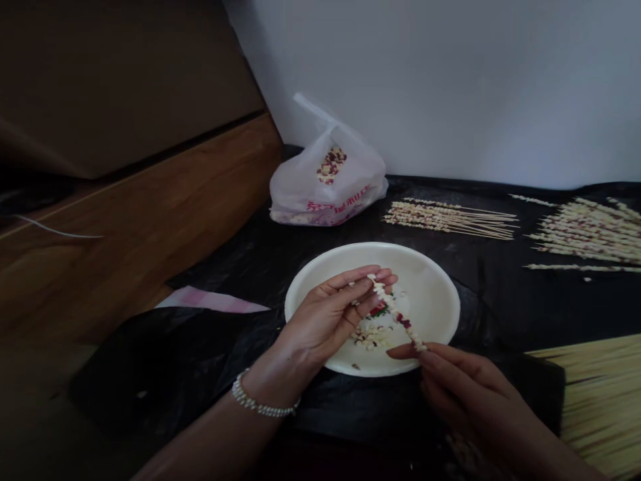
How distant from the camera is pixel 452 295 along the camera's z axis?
0.229 m

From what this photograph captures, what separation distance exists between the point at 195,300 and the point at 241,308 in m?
0.083

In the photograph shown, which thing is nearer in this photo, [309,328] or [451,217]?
[309,328]

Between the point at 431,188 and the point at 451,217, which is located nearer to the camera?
the point at 451,217

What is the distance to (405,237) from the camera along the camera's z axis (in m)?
0.388

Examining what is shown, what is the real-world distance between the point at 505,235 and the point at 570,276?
125mm

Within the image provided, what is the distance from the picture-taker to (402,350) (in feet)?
0.604

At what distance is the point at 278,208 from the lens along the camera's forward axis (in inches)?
16.98

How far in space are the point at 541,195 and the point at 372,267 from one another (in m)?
0.496

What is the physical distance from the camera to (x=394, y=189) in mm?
499

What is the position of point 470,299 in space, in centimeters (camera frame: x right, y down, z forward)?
(21.9, 11.6, 26.7)

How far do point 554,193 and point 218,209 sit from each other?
2.374ft

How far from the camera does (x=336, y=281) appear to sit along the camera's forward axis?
0.243 metres

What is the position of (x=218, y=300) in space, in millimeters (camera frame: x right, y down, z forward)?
(-159, 127, 373)

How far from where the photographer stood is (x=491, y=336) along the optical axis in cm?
22.5

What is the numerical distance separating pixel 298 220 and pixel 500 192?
0.472 m

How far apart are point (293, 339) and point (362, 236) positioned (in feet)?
0.924

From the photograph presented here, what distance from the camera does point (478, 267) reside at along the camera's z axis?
0.301m

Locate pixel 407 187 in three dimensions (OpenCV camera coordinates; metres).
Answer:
(0.217, -0.176, 0.490)

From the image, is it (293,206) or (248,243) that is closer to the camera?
(293,206)

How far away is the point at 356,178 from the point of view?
32.7cm
